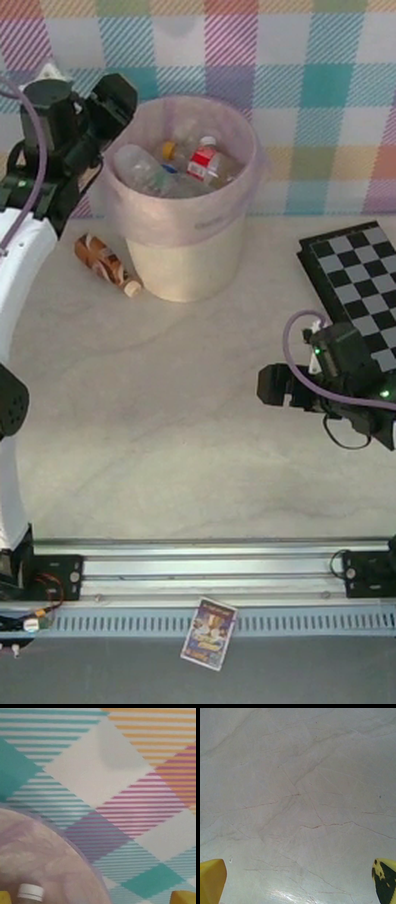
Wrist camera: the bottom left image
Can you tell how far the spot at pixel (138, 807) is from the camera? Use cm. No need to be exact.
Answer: 35 centimetres.
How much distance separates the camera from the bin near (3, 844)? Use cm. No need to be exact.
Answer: Close to 30 centimetres.
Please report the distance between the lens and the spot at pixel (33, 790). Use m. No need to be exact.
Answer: Maybe 0.30 metres.
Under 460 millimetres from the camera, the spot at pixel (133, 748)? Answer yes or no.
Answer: yes
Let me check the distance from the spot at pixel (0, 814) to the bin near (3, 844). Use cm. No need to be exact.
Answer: Best guess: 5 centimetres.
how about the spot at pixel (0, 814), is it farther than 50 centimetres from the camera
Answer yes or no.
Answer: no
